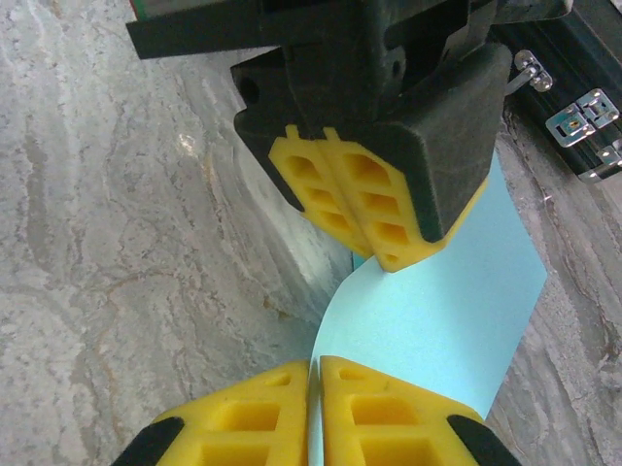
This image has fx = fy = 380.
<question>What's the depth to the surface at <3, 180>? Report lengths in centimeters.</question>
<answer>11.5 centimeters from the camera.</answer>
<question>What's the depth to the sheet near <437, 321>? Report lengths in centimeters.</question>
<answer>13.8 centimeters from the camera.</answer>
<question>What's the depth to the surface at <299, 124>? Report lengths in centimeters.</question>
<answer>8.5 centimeters from the camera.</answer>
